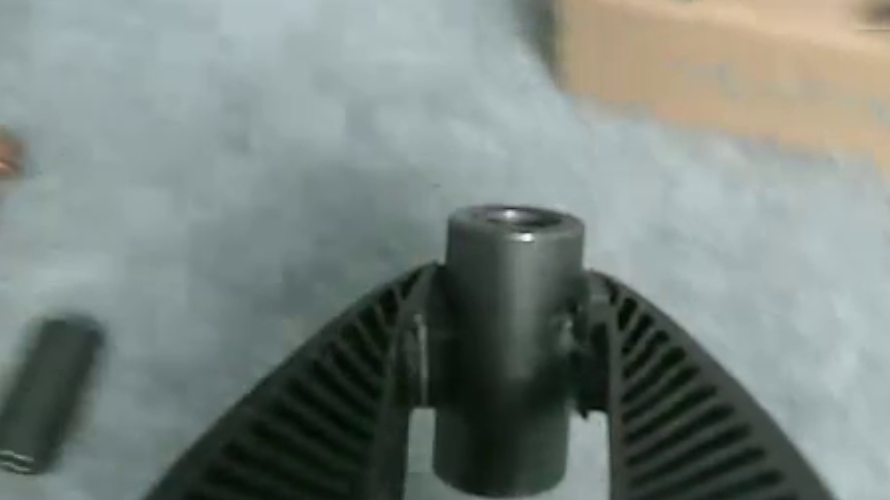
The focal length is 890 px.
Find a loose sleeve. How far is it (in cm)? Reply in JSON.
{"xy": [44, 390], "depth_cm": 21.1}
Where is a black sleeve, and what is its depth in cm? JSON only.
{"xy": [506, 259], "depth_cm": 11.0}
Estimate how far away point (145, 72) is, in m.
0.278
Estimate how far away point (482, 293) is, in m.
0.111
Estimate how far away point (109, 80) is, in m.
0.276
